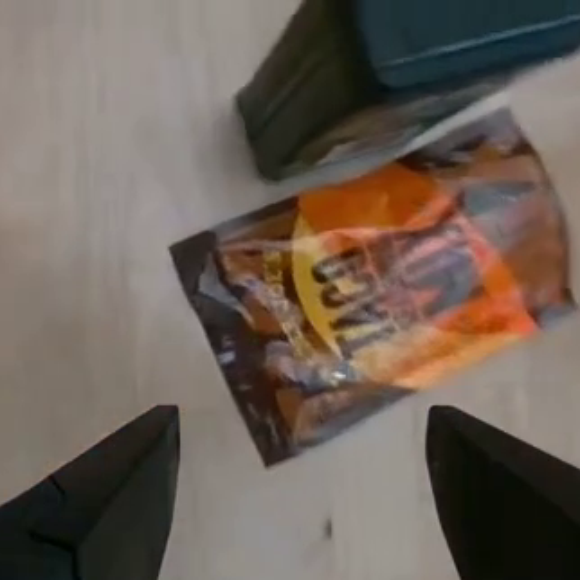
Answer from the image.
Which side, right or left, should the arm veer to avoid clipping the orange-brown taco packet @ 379,280?

Left

If I flick the orange-brown taco packet @ 379,280 sideways toward whichever left-or-right border of the image is farthest, does it go left or right?

Left

